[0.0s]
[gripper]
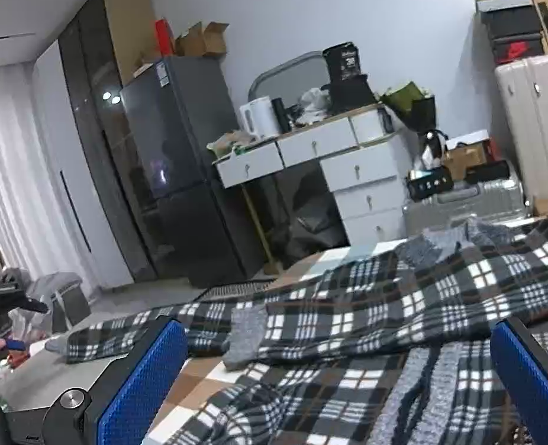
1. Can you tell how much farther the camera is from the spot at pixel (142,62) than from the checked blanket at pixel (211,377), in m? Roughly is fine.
That's about 1.8 m.
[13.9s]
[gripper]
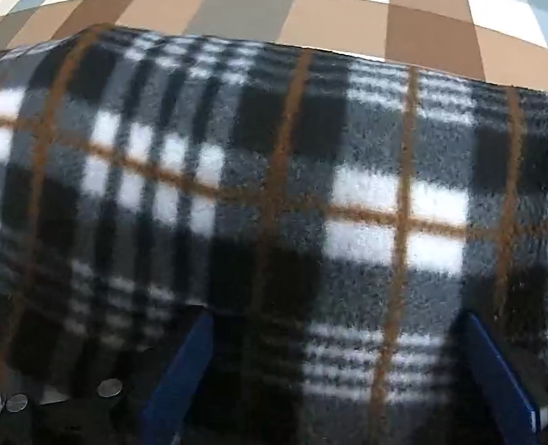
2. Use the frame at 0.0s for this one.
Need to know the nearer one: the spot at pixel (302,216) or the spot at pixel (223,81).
The spot at pixel (302,216) is closest.
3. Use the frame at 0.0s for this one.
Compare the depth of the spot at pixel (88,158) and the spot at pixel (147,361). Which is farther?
Looks like the spot at pixel (88,158).
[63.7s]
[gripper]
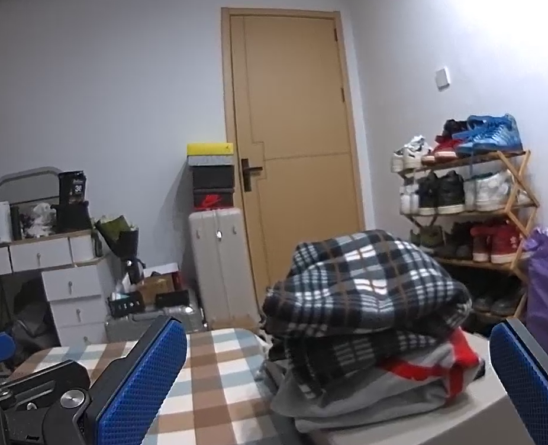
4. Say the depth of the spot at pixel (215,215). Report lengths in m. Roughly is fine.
It's roughly 1.8 m from the lens.
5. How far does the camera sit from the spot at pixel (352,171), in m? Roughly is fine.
2.5 m or so.
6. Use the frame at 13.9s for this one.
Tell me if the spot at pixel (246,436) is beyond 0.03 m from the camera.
Yep.
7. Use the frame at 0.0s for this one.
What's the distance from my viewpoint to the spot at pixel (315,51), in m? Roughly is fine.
Roughly 1.8 m from the viewpoint.
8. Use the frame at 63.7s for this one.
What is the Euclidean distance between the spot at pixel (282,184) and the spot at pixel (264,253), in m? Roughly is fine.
Approximately 0.5 m.
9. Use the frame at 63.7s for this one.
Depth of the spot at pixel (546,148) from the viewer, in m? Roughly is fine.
Looks like 1.0 m.
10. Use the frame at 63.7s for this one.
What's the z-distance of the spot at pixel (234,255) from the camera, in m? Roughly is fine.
1.8 m or so.
